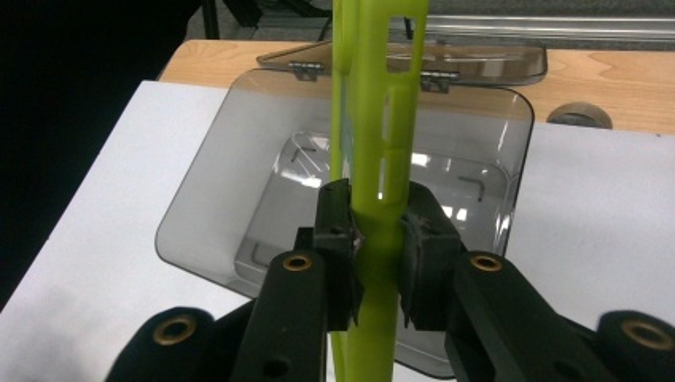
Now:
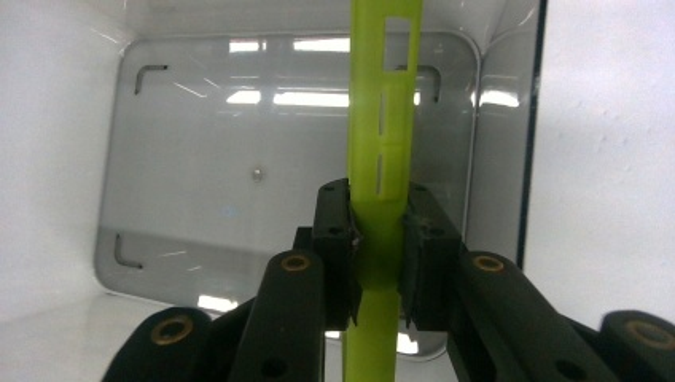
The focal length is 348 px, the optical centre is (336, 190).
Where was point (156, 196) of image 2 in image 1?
[289, 224]
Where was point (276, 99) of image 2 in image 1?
hidden
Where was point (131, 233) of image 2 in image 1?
[264, 244]
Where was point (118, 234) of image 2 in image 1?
[256, 244]
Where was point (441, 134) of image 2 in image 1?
[480, 220]
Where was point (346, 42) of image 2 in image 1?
[429, 157]
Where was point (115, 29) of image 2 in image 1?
[288, 123]
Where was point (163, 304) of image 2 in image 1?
hidden
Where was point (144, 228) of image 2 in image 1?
[275, 242]
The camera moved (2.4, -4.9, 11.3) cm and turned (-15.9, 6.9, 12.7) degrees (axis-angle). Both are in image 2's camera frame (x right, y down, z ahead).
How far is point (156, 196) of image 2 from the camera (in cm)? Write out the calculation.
In image 1: (289, 224)
Lens distortion: small
With the camera's turn undone = (289, 224) rotated by (15.9, -6.9, -12.7) degrees = (243, 142)
Parallax in x = 243 − 156 = 87 px
Pixels from centre = 243 − 336 = -93 px
Depth = (focal length × move right − pixels from centre × move ahead) ÷ parallax = (348 × 2.4 − (-93) × 11.3) ÷ 87 = (835.2 − (-1050.9)) ÷ 87 = 1886.1 ÷ 87 = 21.7 cm
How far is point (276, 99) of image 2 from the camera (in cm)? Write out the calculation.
In image 1: hidden, so can't triangulate
Depth by eye ≈ 19.6 cm
